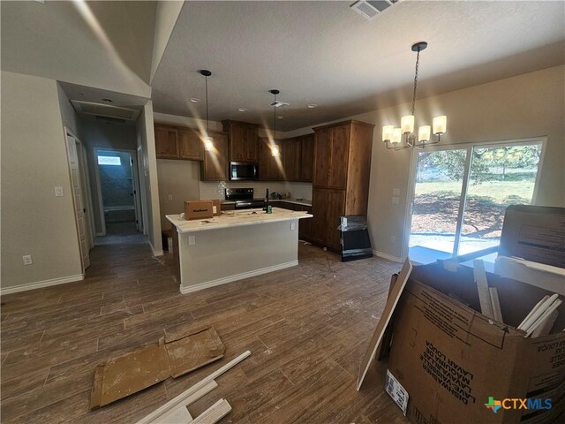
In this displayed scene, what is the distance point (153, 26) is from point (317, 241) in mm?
4266

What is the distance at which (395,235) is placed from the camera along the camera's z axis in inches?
162

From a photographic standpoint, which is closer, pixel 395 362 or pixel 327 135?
pixel 395 362

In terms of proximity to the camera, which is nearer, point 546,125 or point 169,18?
point 169,18

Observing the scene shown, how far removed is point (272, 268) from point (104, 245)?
12.5 feet

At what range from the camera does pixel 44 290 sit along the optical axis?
115 inches

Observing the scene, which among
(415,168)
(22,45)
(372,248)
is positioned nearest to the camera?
(22,45)

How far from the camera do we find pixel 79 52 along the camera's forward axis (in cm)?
283

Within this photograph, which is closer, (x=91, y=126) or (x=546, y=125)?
(x=546, y=125)

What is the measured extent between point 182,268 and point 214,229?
626 mm

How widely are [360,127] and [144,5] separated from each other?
3445 millimetres

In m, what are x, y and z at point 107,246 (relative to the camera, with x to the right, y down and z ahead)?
(-3.68, 0.71, 4.75)

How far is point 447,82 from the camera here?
2922 mm

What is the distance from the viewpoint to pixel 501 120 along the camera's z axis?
2.84 meters

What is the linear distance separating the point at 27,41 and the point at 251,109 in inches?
112

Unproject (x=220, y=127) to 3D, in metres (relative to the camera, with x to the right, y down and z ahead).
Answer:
(-1.50, -2.03, 5.45)

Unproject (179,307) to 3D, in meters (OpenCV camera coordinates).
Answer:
(-1.18, 1.10, 2.59)

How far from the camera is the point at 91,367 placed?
179cm

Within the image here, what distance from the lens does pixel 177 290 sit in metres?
2.96

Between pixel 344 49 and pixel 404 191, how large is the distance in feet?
8.51

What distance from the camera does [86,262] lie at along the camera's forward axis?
11.8ft

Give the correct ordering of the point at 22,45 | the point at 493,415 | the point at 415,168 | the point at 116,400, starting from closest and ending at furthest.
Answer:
the point at 493,415 < the point at 116,400 < the point at 22,45 < the point at 415,168

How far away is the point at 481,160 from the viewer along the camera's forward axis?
3135mm
